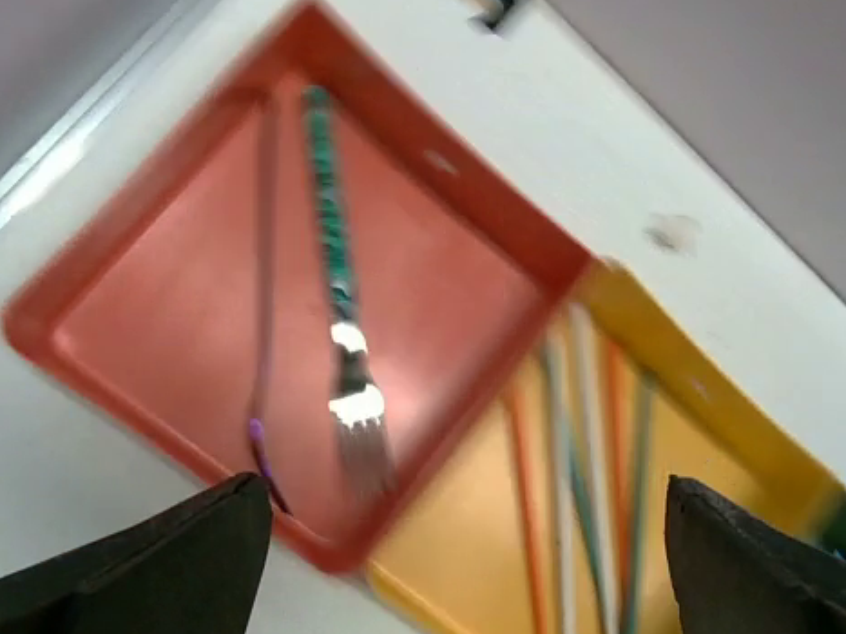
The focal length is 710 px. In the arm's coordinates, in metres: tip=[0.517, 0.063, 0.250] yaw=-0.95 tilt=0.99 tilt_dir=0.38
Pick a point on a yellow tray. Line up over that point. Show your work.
Yellow tray: at (468, 549)
Going straight down, the gripper lands at: (329, 468)
Offset right in the picture: about 0.076 m
Offset up in the picture: about -0.045 m
Picture right, in the arm's axes = (cos(yaw), sin(yaw)) = (cos(-0.95), sin(-0.95)) = (0.582, -0.813)
Picture up, in the arm's axes = (-sin(yaw), cos(yaw)) = (0.813, 0.582)
Move = offset right * picture right + offset up * picture up = 0.076 * (0.582, -0.813) + (-0.045) * (0.813, 0.582) = (0.008, -0.088) m
Target = tip + move = (0.517, 0.063) + (0.008, -0.088) = (0.525, -0.025) m
Distance to move = sqrt(0.008^2 + (-0.088)^2) = 0.088 m
Lined up before the move (within 0.02 m)? 0.088 >= 0.02, so no
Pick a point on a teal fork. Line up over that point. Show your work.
Teal fork: at (337, 279)
Going straight down, the gripper lands at: (329, 468)
Offset right in the picture: about 0.001 m
Offset up in the picture: about 0.099 m
Picture right, in the arm's axes = (cos(yaw), sin(yaw)) = (cos(-0.95), sin(-0.95)) = (0.582, -0.813)
Picture up, in the arm's axes = (-sin(yaw), cos(yaw)) = (0.813, 0.582)
Move = offset right * picture right + offset up * picture up = 0.001 * (0.582, -0.813) + 0.099 * (0.813, 0.582) = (0.081, 0.057) m
Target = tip + move = (0.517, 0.063) + (0.081, 0.057) = (0.598, 0.120) m
Distance to move = sqrt(0.081^2 + 0.057^2) = 0.099 m
Lined up before the move (within 0.02 m)? 0.099 >= 0.02, so no
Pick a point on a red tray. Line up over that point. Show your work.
Red tray: at (124, 314)
Going straight down, the gripper lands at: (329, 468)
Offset right in the picture: about -0.101 m
Offset up in the picture: about 0.076 m
Picture right, in the arm's axes = (cos(yaw), sin(yaw)) = (cos(-0.95), sin(-0.95)) = (0.582, -0.813)
Picture up, in the arm's axes = (-sin(yaw), cos(yaw)) = (0.813, 0.582)
Move = offset right * picture right + offset up * picture up = -0.101 * (0.582, -0.813) + 0.076 * (0.813, 0.582) = (0.003, 0.126) m
Target = tip + move = (0.517, 0.063) + (0.003, 0.126) = (0.520, 0.189) m
Distance to move = sqrt(0.003^2 + 0.126^2) = 0.126 m
Lined up before the move (within 0.02 m)? 0.126 >= 0.02, so no
